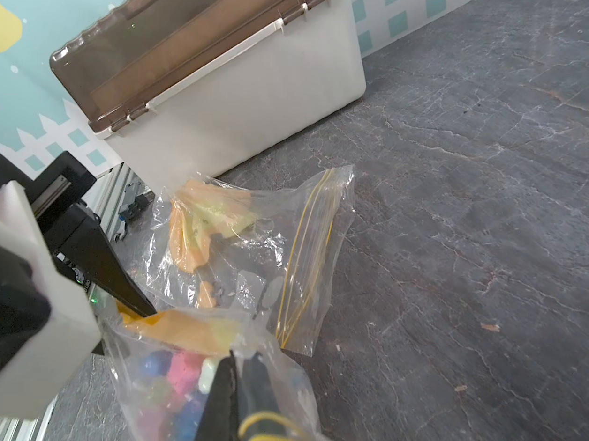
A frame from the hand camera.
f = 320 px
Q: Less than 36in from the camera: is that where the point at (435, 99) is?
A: Yes
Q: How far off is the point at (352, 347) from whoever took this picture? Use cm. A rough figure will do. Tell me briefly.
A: From the lens, the point at (352, 347) is about 23cm away.
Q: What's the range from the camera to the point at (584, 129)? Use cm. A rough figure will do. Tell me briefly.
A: Seen from the camera, the point at (584, 129) lies at a depth of 28cm.
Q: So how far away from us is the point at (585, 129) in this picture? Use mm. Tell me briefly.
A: The distance between the lens and the point at (585, 129) is 284mm.
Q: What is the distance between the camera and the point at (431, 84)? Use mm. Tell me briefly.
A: The estimated depth of the point at (431, 84) from the camera is 390mm.
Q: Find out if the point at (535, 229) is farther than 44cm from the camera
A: No
